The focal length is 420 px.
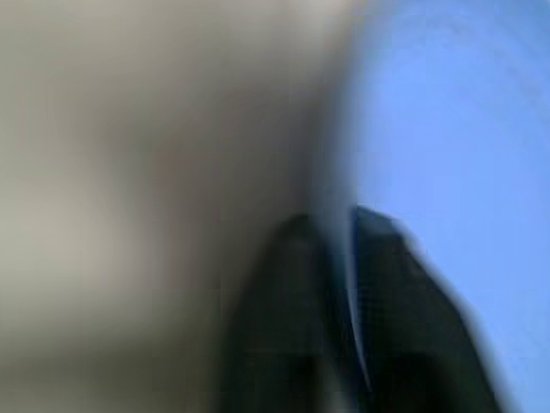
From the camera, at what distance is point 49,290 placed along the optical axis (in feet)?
0.251

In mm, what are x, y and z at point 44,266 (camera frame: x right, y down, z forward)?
(-42, 11, 77)

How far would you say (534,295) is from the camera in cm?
16.7

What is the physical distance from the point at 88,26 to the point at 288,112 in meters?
0.051

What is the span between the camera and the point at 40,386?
73mm

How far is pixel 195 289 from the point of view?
91mm

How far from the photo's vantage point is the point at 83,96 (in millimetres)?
86

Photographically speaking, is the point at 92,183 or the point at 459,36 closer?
the point at 92,183

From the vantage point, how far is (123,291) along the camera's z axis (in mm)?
83

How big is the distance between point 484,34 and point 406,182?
7.9 cm

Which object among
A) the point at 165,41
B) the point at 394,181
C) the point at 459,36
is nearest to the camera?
the point at 165,41

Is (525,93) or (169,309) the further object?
(525,93)

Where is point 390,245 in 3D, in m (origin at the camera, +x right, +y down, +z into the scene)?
(0.021, 0.007, 0.075)

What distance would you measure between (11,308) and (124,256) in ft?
0.068

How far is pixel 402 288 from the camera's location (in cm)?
6.8

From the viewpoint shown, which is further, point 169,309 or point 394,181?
point 394,181

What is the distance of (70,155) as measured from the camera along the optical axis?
8.3 centimetres

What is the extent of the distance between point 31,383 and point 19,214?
2.9cm

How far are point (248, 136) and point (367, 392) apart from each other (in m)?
0.064

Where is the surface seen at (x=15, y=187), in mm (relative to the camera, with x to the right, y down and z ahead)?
(-47, -3, 77)

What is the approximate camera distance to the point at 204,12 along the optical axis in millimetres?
107

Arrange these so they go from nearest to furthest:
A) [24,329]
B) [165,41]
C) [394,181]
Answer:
[24,329] < [165,41] < [394,181]
